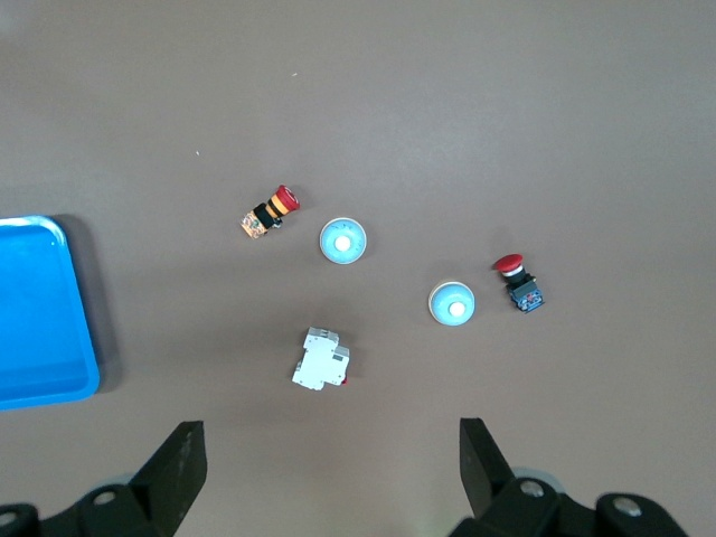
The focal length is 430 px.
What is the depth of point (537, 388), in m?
0.644
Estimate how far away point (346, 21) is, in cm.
55.5
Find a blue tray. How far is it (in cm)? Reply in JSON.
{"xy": [48, 364], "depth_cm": 62.8}
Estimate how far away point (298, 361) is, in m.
0.634
